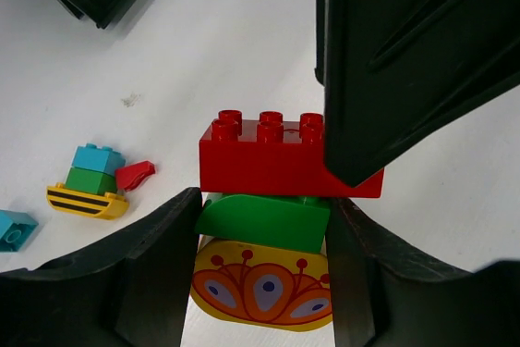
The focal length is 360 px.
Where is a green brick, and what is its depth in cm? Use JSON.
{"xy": [263, 223], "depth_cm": 12.7}
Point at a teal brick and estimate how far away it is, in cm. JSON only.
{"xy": [8, 230], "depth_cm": 31.0}
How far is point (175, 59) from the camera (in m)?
0.368
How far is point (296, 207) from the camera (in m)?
0.125
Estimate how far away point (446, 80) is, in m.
0.083
